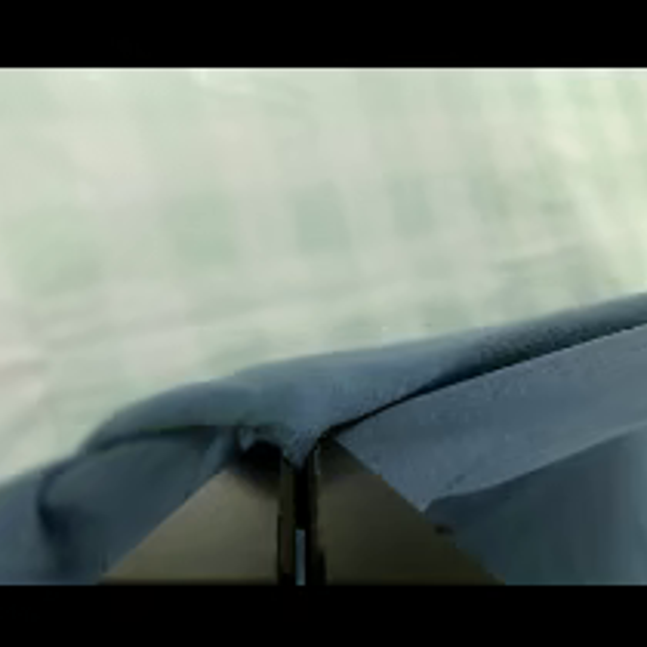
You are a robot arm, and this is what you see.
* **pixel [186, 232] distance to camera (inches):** 14.3
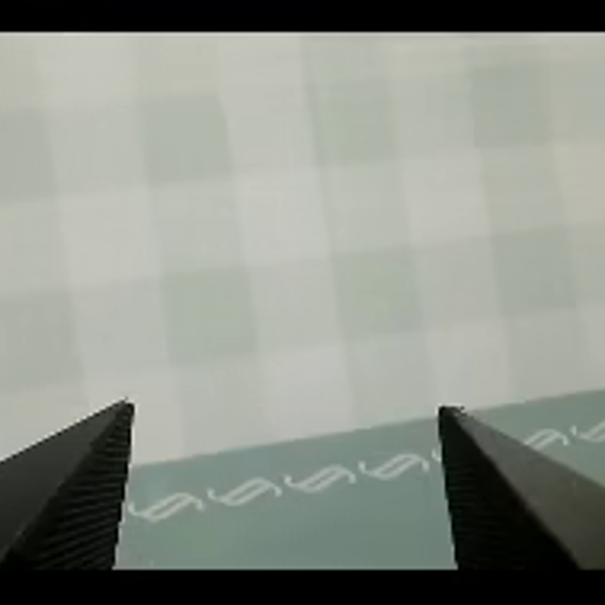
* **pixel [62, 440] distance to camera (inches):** 4.1
